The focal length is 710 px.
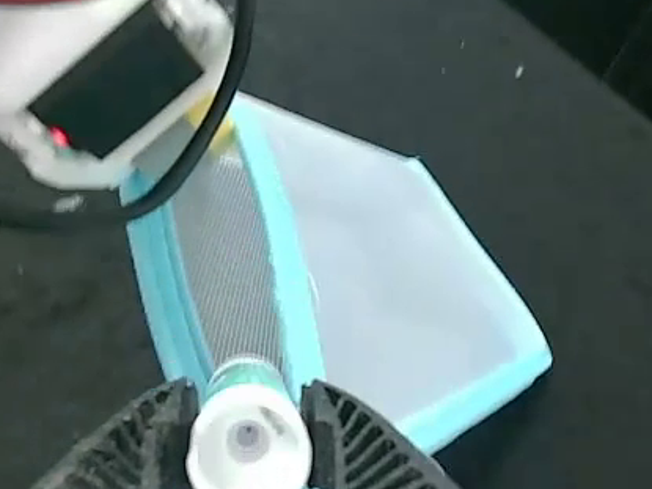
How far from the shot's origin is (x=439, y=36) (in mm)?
423

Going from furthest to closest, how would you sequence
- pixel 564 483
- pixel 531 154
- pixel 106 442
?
pixel 531 154 > pixel 564 483 > pixel 106 442

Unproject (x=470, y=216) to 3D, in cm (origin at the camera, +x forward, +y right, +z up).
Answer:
(35.6, 7.1, 1.4)

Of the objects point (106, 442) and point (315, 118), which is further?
point (315, 118)

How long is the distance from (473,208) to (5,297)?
22.0cm

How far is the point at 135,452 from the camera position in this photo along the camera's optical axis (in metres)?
0.103

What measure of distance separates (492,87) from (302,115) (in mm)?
116

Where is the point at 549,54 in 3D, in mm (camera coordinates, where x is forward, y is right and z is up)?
(438, 132, 112)

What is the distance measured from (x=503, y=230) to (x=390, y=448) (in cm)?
26.2

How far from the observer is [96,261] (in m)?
0.293

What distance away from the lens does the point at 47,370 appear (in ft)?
0.864

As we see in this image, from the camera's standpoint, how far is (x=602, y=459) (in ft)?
0.988

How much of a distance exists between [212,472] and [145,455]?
16mm

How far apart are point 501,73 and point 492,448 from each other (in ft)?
0.733

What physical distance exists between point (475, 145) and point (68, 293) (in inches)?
8.67

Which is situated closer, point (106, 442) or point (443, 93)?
point (106, 442)

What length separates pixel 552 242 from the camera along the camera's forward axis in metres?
0.359

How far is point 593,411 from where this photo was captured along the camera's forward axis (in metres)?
0.313

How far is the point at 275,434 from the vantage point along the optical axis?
0.386 ft

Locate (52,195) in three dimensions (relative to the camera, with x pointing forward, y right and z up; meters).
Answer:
(0.312, -0.121, 0.022)

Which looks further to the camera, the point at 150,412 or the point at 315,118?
the point at 315,118

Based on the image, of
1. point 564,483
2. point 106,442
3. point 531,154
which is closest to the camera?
point 106,442

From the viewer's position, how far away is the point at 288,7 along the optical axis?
407 mm
